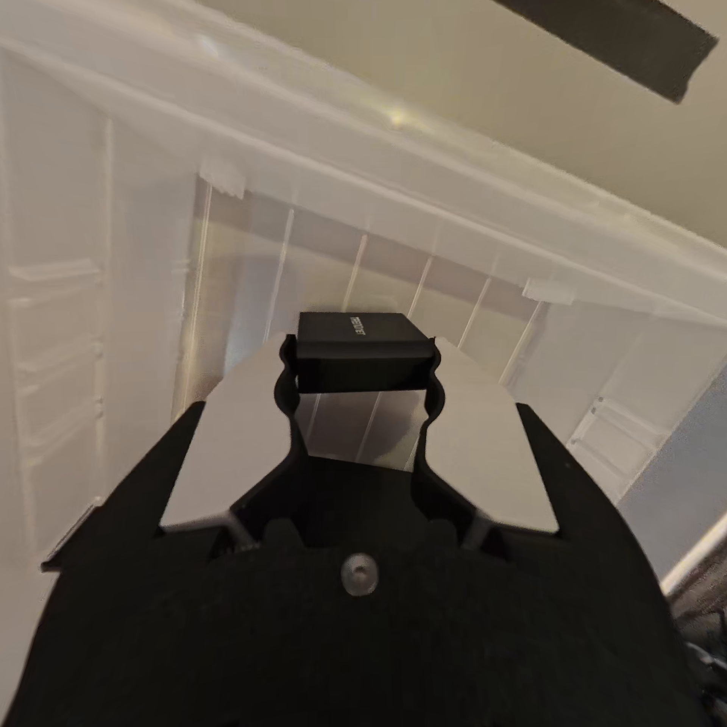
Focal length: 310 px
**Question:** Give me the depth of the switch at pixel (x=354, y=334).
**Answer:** Approximately 120 millimeters.

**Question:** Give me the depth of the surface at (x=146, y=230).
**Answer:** Approximately 113 millimeters.

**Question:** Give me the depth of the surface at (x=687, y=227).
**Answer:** Approximately 164 millimeters.

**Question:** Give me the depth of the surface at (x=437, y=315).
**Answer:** Approximately 166 millimeters.

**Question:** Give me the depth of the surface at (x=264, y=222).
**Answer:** Approximately 137 millimeters.

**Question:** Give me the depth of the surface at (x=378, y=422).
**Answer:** Approximately 187 millimeters.

